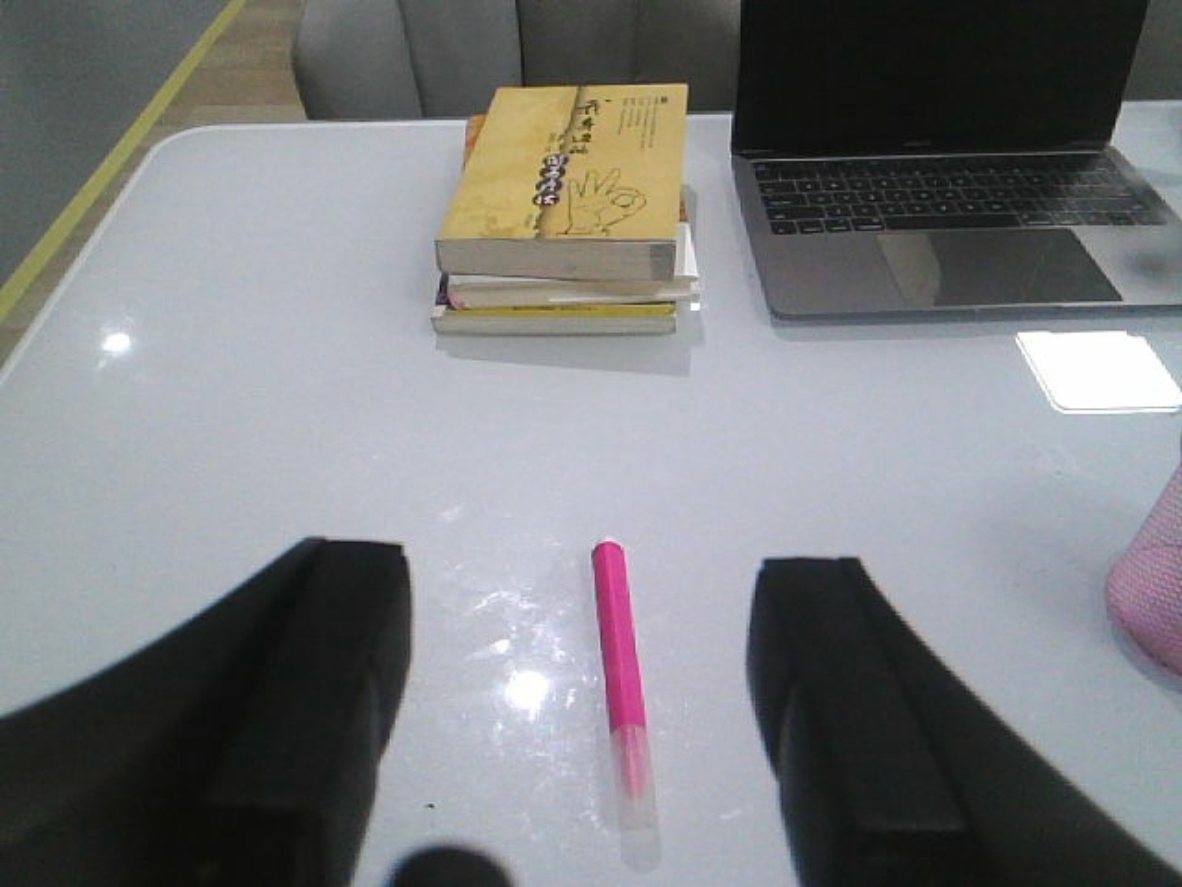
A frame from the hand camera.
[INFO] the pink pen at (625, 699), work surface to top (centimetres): 1.7
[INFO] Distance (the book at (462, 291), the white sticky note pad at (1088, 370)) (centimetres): 37.9
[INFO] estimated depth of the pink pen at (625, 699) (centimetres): 38.0
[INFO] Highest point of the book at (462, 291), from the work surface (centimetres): 3.6
